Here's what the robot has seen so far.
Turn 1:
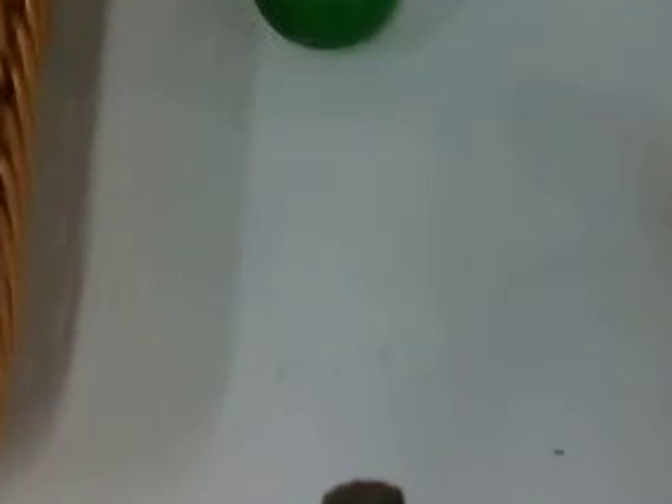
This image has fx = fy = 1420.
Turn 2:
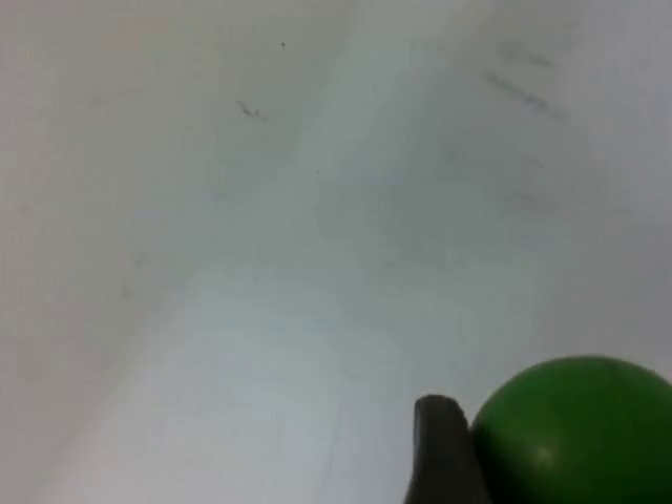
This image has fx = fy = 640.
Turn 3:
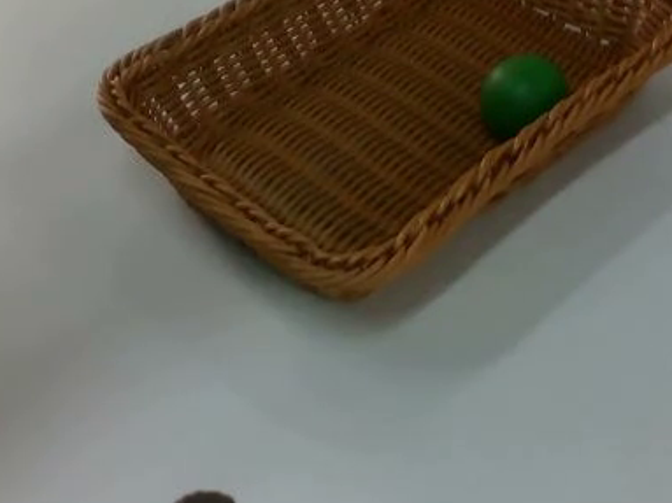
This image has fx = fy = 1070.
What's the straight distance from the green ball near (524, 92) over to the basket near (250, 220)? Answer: roughly 16.2 centimetres
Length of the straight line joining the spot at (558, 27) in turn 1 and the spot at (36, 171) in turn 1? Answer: roughly 16.0 centimetres
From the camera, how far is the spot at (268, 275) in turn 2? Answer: roughly 21.5 centimetres
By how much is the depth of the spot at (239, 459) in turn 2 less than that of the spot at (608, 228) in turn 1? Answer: 17.4 centimetres
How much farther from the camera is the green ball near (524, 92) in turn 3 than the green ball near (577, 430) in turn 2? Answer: 44.3 centimetres
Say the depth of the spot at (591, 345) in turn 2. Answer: roughly 22.1 centimetres
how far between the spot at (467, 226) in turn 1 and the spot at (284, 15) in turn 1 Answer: roughly 7.9 centimetres
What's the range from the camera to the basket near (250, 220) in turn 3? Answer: roughly 47.1 centimetres
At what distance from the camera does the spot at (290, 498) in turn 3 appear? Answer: roughly 43.6 centimetres
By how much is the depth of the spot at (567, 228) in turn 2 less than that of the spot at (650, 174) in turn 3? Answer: 34.6 centimetres
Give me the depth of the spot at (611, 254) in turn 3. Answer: roughly 52.5 centimetres
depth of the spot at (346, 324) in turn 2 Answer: roughly 21.8 centimetres
